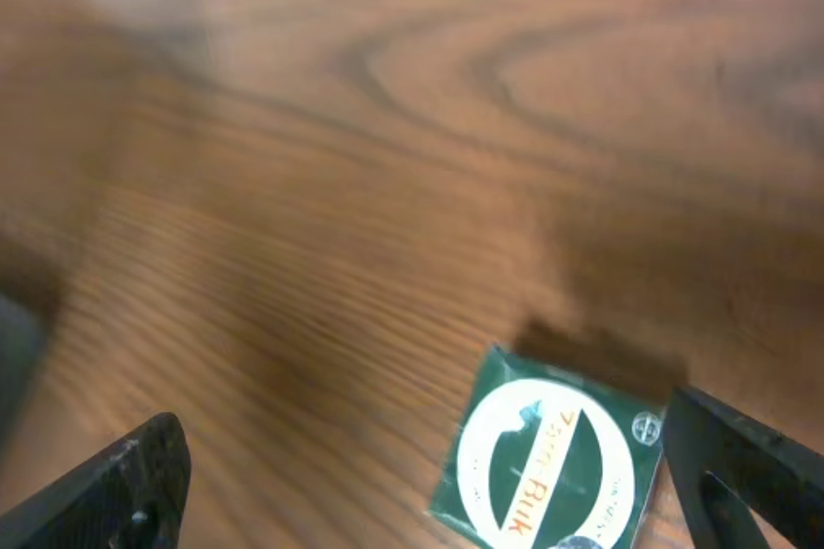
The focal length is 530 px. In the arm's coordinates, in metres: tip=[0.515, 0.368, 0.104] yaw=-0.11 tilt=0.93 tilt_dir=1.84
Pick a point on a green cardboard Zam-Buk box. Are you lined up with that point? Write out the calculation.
Green cardboard Zam-Buk box: pixel (551, 466)
Spot straight below the gripper: (530, 464)
Offset right in the picture: about 0.006 m
Offset up in the picture: about -0.001 m
Picture right, in the arm's axes = (cos(yaw), sin(yaw)) = (cos(-0.11), sin(-0.11)) = (0.994, -0.110)
Picture up, in the arm's axes = (-sin(yaw), cos(yaw)) = (0.110, 0.994)
Move = offset right * picture right + offset up * picture up = 0.006 * (0.994, -0.110) + (-0.001) * (0.110, 0.994) = (0.006, -0.002) m
Goal = tip + move = (0.515, 0.368) + (0.006, -0.002) = (0.521, 0.366) m
Distance to move = sqrt(0.006^2 + (-0.002)^2) = 0.006 m
Lined up (within 0.02 m)? 0.006 < 0.02, so yes
